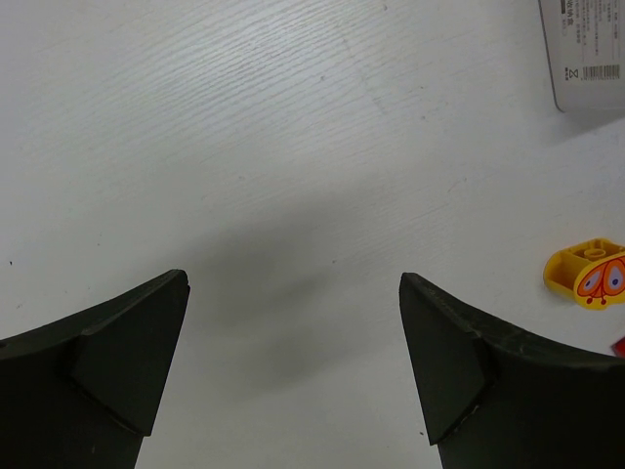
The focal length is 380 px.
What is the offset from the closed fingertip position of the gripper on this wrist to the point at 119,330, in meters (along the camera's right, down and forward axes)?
(-0.043, 0.007, -0.051)

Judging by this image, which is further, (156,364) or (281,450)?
(281,450)

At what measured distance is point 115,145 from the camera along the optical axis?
0.24 metres

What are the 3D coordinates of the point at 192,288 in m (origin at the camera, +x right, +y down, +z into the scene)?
(-0.079, 0.035, 0.269)

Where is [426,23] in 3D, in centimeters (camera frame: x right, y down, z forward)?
(7.9, -13.9, 24.6)

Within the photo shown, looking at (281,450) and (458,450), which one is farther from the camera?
(281,450)

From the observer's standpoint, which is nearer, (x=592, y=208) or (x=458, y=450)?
(x=458, y=450)

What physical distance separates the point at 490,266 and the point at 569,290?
56mm

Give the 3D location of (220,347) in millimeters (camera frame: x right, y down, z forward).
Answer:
(-63, 80, 282)

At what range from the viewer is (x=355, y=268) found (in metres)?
0.28

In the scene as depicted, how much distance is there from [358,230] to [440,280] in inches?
3.04

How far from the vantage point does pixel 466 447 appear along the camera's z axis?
8.7cm

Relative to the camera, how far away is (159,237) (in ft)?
0.85

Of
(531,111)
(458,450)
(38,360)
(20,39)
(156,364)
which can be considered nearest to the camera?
(38,360)

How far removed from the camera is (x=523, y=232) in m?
0.29

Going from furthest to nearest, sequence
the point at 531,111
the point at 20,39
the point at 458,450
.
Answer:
the point at 531,111, the point at 20,39, the point at 458,450

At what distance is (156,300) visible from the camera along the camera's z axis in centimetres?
12.2

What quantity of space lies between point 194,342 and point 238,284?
5.5cm

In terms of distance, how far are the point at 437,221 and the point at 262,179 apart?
13.0 centimetres

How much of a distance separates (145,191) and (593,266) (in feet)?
1.02

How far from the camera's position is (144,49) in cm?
23.1

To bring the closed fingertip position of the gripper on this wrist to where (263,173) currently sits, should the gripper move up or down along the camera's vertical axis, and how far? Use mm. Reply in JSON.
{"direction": "up", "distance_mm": 60}

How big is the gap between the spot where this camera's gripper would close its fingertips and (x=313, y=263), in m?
0.13

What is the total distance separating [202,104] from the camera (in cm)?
24.1

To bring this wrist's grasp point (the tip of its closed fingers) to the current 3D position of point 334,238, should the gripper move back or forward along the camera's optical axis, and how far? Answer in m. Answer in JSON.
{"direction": "forward", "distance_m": 0.123}

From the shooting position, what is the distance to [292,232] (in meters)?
0.27

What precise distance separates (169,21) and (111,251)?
0.492 ft
